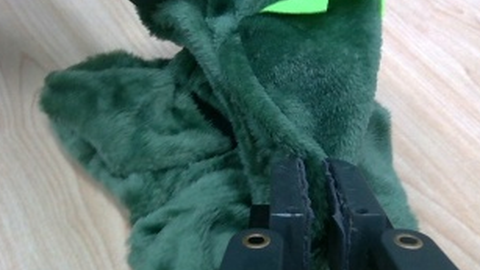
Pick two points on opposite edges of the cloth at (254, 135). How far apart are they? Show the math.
Physical size: about 14.3 cm
Edges: (82, 163), (386, 114)
Apparent size = sqrt((386 - 82)^2 + (163 - 114)^2) = 308 px
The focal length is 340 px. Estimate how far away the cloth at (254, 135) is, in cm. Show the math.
Distance from the camera = focal length * physical size / apparent size = 340 * 14.3 / 308 = 15.8 cm
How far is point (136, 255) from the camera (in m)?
0.11
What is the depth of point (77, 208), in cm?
15.4
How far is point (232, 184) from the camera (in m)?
0.14
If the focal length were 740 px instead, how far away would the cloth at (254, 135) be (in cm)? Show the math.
Distance from the camera = focal length * physical size / apparent size = 740 * 14.3 / 308 = 34.4 cm
